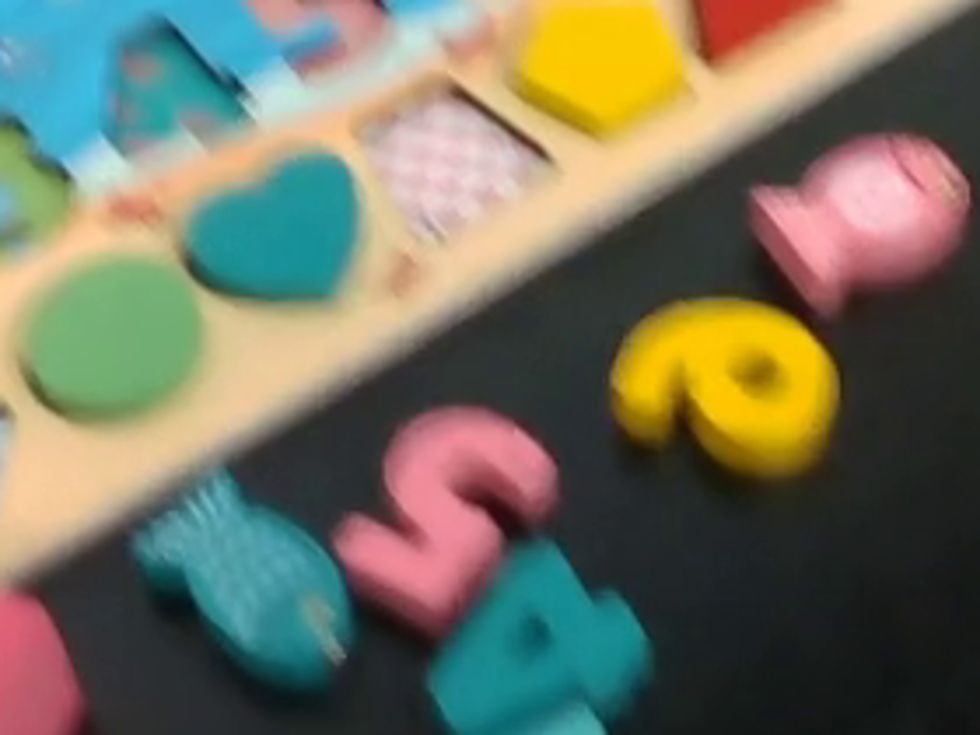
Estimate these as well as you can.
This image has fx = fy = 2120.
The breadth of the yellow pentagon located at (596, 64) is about 0.03 m.
